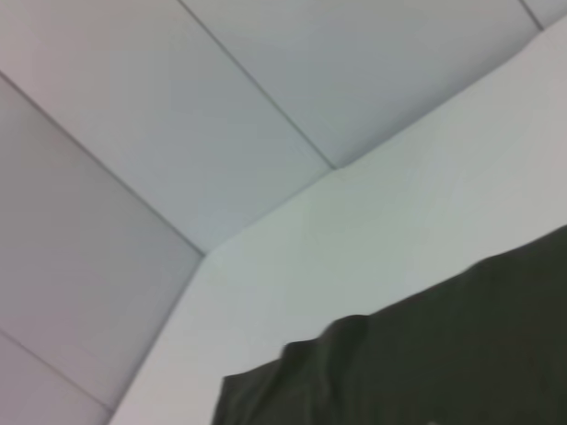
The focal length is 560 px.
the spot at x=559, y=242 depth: 45.6 cm
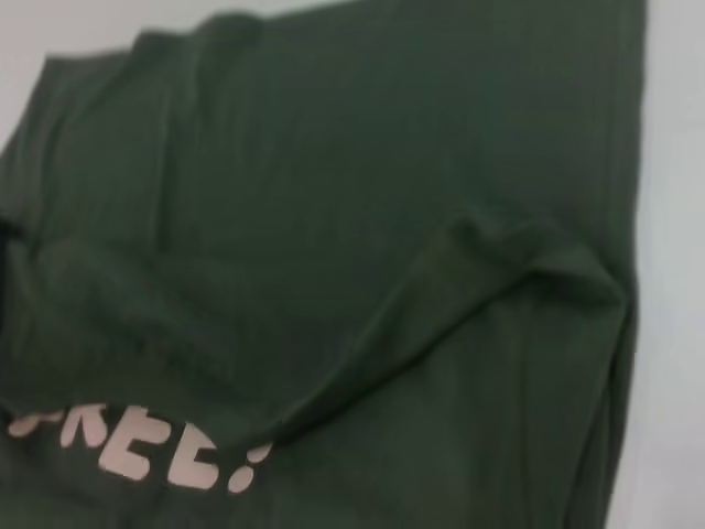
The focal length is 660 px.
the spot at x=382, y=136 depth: 40.9 cm
